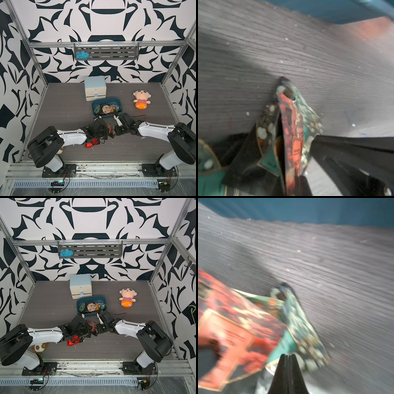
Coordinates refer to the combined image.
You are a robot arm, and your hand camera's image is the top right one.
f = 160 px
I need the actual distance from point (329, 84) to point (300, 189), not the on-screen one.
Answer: 0.123 m
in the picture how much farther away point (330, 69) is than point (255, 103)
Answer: 0.066 m
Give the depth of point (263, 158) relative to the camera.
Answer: 0.108 m
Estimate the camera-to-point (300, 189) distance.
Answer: 0.080 m
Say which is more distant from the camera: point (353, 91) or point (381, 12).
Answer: Point (353, 91)
